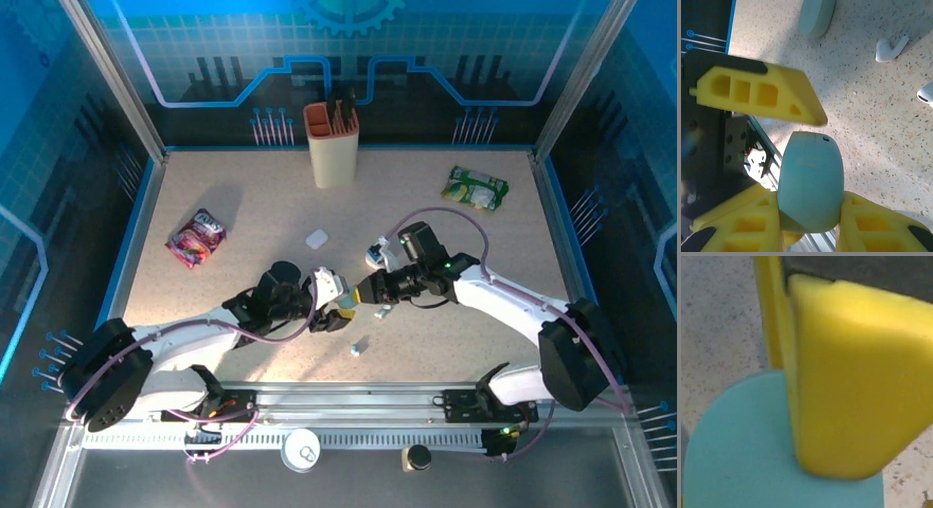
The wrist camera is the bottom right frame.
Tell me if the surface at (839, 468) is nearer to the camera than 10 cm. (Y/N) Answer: Y.
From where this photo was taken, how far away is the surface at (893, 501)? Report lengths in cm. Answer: Around 21 cm.
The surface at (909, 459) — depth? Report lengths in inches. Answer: It's about 9 in away.
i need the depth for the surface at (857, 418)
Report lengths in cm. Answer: Roughly 6 cm from the viewpoint.
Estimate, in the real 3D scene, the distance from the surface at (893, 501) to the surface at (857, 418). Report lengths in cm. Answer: Just about 16 cm.
